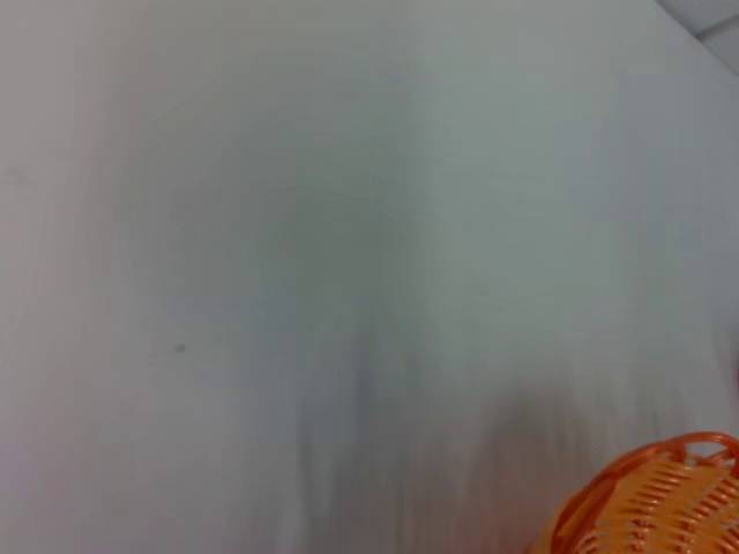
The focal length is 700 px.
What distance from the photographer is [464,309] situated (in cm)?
23.7

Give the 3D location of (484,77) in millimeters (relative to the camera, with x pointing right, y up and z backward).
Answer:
(49, 80, -280)

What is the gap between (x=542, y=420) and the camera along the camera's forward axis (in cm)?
25.2

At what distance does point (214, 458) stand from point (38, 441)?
39 millimetres

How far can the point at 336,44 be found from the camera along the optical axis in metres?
0.226

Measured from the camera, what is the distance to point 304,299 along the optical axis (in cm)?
19.3

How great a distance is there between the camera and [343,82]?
0.224 metres

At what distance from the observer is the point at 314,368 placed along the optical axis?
0.620 ft

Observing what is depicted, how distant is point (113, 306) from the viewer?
157 millimetres

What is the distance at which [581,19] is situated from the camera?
352mm

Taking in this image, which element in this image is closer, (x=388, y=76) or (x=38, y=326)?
(x=38, y=326)

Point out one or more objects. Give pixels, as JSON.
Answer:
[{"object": "basket", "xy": [658, 502]}]

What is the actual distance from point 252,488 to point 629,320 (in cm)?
20.6

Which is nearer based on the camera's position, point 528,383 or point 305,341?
point 305,341

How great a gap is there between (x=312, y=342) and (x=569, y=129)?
0.186 meters

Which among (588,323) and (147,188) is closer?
(147,188)

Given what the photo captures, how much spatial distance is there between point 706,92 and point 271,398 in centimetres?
39.3

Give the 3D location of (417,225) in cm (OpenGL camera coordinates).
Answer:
(1.9, 1.8, -23.2)
